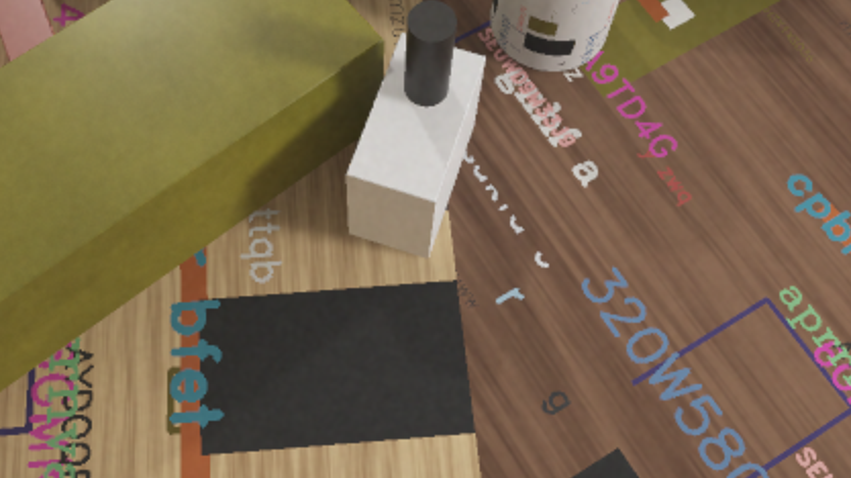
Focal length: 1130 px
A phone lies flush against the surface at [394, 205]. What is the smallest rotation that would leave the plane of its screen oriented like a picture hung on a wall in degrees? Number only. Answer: 0
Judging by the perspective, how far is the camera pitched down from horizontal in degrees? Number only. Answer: 68
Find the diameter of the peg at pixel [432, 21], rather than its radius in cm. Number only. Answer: 2
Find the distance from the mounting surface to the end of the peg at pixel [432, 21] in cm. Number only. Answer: 6
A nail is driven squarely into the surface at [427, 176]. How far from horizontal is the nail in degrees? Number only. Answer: 90
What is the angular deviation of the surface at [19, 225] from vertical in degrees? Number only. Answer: 90
